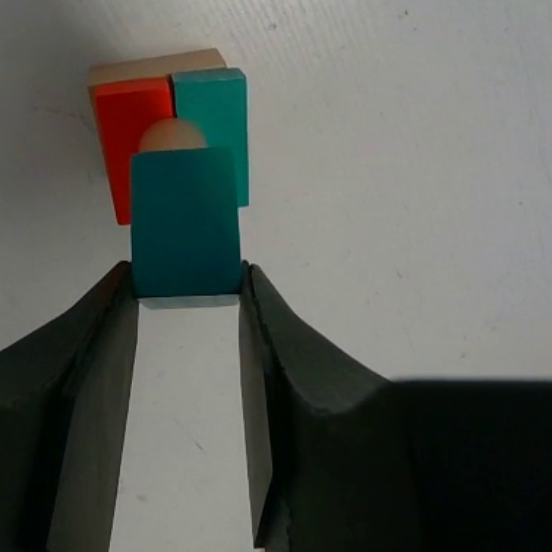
Operator: Estimate the width of the teal block located at <186, 217>: is it below 1 cm? Reply YES or NO.
Robot: NO.
Operator: From the red block located at <128, 107>, in which camera directions and by how much does the teal block located at <186, 217> lie? Left/right, up/down, forward/back please. Round it.
Robot: 2 cm right, 4 cm down and 6 cm back.
